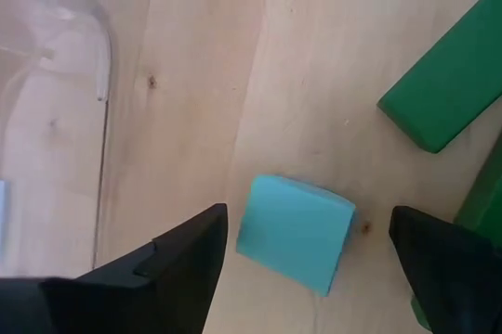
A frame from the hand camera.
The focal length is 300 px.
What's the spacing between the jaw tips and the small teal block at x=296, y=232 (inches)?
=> 0.6 in
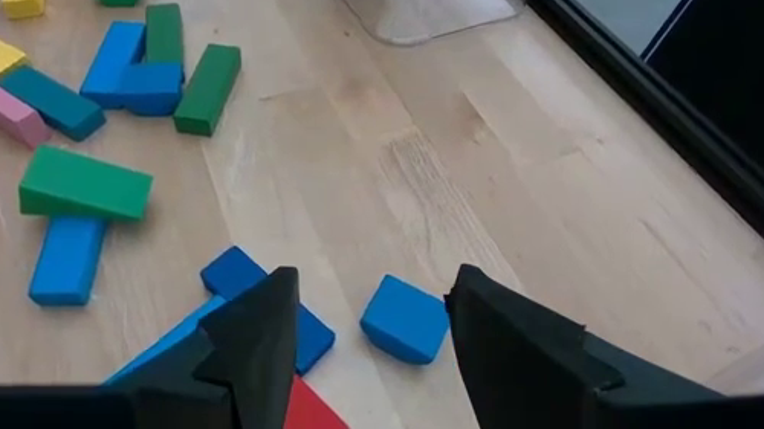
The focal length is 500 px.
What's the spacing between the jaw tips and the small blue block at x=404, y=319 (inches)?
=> 5.2 in
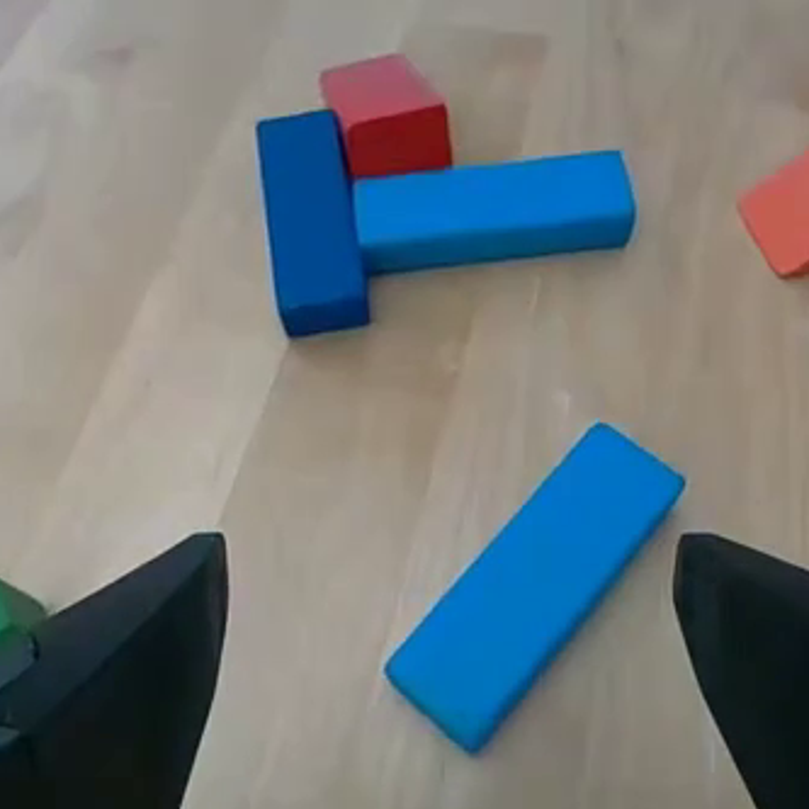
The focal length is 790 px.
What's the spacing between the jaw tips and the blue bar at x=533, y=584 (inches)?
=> 2.5 in
